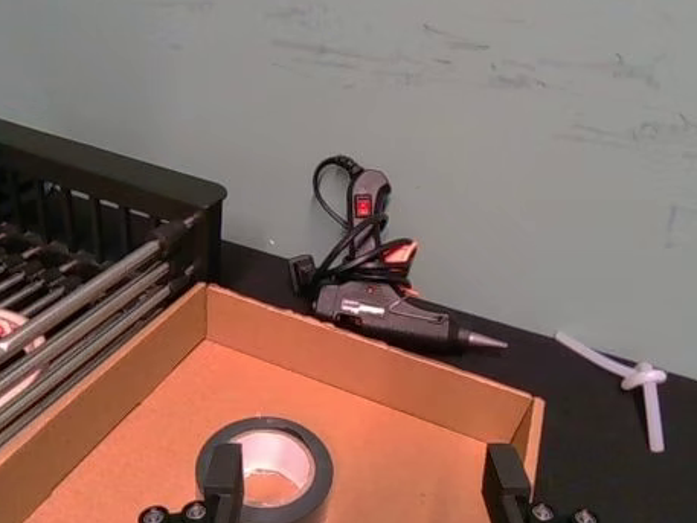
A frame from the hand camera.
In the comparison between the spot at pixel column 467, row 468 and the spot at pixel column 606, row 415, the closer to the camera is the spot at pixel column 467, row 468.
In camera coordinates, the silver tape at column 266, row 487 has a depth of 281 mm.
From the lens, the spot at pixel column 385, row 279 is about 378 mm away.
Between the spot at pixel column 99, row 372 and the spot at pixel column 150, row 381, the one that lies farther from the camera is the spot at pixel column 150, row 381.
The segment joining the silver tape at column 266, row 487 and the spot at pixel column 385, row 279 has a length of 150 mm.
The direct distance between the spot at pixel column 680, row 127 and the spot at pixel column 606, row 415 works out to 169 mm.
